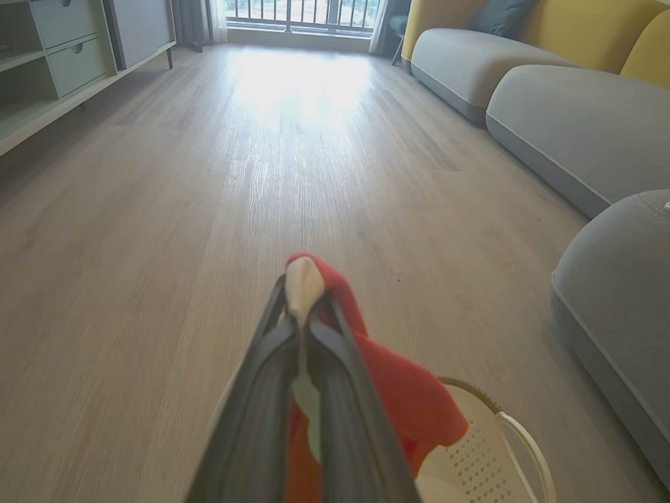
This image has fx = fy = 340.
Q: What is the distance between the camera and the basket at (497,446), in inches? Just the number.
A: 17.7
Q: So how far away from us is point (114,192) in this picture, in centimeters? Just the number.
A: 102.2
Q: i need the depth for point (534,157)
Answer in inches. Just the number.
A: 53.1
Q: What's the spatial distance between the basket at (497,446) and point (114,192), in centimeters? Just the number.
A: 115.9
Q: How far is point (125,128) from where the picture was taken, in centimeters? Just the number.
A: 141.0
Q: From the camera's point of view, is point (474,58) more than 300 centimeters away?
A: no
